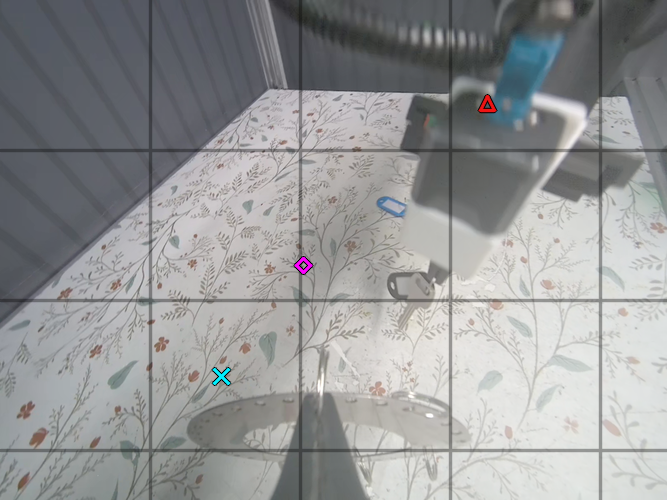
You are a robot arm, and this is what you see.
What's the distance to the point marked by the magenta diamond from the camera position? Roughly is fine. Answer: 348 millimetres
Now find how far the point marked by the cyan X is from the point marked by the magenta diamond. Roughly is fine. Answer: 145 millimetres
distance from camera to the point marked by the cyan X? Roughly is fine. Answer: 272 millimetres
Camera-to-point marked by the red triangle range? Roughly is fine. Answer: 86 millimetres
